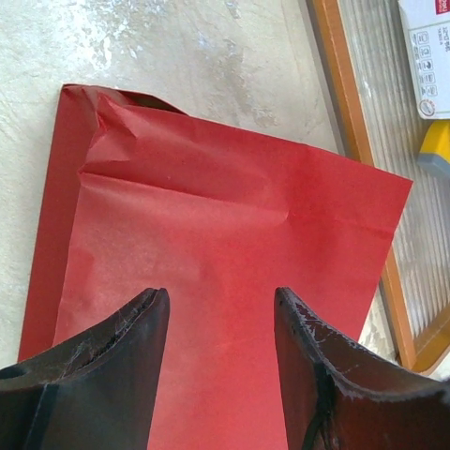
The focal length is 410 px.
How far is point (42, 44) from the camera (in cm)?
22.4
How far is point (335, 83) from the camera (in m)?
0.337
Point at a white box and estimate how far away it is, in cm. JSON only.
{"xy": [442, 22], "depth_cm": 32.7}
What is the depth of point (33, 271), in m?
0.237
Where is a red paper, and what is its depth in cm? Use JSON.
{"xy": [208, 210], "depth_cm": 21.3}
